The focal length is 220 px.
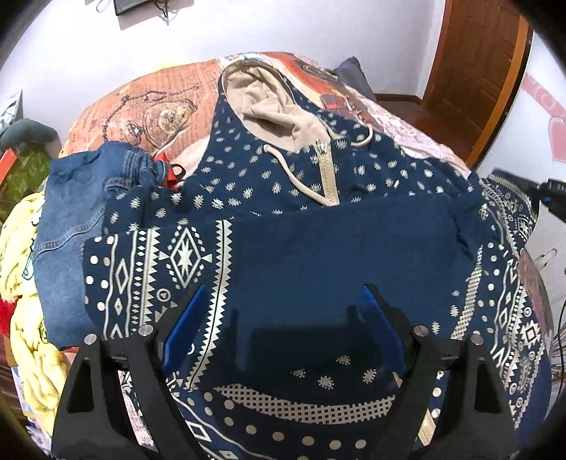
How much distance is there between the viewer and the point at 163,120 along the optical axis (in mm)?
367

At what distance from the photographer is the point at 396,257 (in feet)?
0.596

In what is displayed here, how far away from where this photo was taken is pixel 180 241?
161 millimetres

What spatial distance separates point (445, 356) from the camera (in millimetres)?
54

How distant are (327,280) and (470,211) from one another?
21.2 cm

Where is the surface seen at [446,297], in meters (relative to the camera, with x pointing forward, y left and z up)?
(0.153, -0.151, -0.065)

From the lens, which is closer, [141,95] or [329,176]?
[329,176]

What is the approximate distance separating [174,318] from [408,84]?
225.9 centimetres

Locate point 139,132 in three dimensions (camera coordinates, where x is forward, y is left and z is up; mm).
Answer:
(342, 294, 194)

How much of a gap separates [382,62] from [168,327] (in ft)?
6.350

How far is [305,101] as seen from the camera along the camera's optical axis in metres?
0.323

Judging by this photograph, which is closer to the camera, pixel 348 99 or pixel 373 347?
pixel 373 347

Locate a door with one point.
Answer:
[474, 71]

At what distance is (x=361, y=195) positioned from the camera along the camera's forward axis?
21.5cm

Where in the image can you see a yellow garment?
[24, 283]

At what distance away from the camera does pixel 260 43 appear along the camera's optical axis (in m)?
0.916

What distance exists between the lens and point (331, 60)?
3.703 feet

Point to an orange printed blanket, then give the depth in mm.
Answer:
[169, 102], 383 mm

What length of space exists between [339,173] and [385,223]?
0.223ft

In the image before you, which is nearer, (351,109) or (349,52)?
(351,109)

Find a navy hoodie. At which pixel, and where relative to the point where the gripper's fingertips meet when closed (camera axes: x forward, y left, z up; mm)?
(318,176), offset (85, -36, 87)
